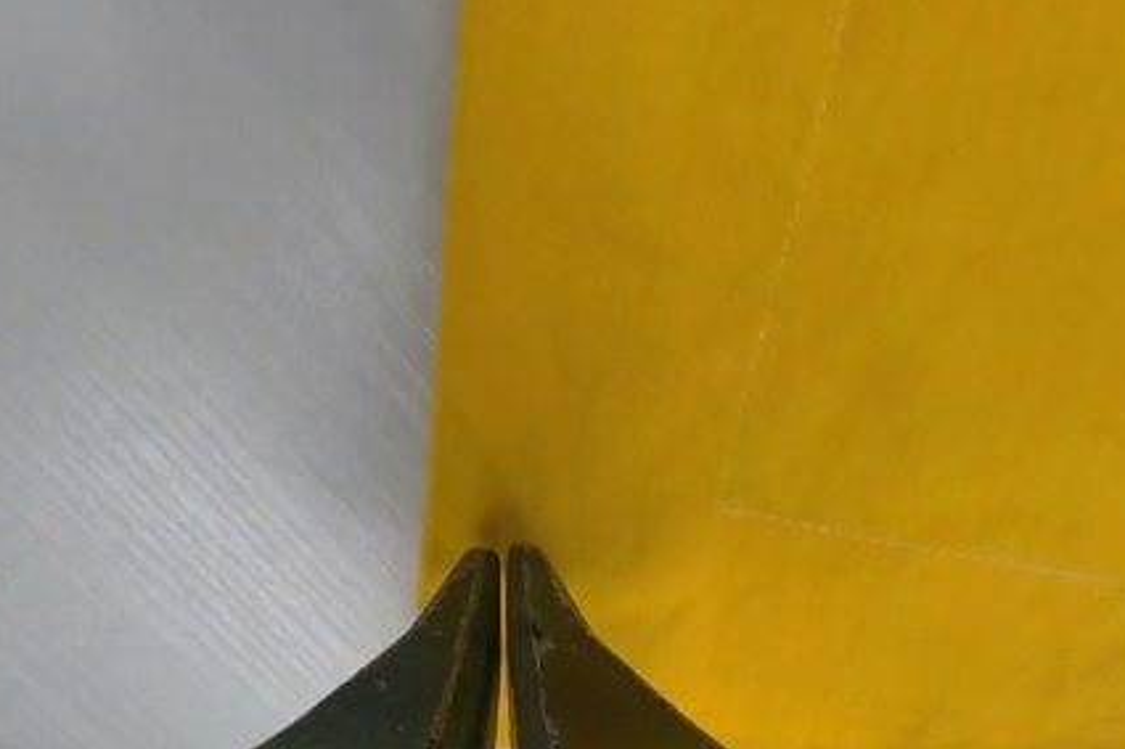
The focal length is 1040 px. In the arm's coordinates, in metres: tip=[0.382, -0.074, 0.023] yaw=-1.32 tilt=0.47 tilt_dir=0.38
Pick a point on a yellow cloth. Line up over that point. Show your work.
Yellow cloth: pixel (906, 348)
Spot straight below the gripper: (502, 552)
Error right in the image ≈ 0.052 m
Error up in the image ≈ 0.034 m
Image right, in the arm's axes = (cos(yaw), sin(yaw)) = (cos(-1.32), sin(-1.32)) = (0.248, -0.969)
Image up, in the arm's axes = (-sin(yaw), cos(yaw)) = (0.969, 0.248)
Move = error right · image right + error up · image up = 0.052 · (0.248, -0.969) + 0.034 · (0.969, 0.248) = (0.046, -0.042) m
New position = tip + move = (0.382, -0.074) + (0.046, -0.042) = (0.428, -0.116) m
Length of the move = √(0.046² + (-0.042)²) = 0.062 m
Lined up already (within 0.02 m)? 0.062 ≥ 0.02, so no
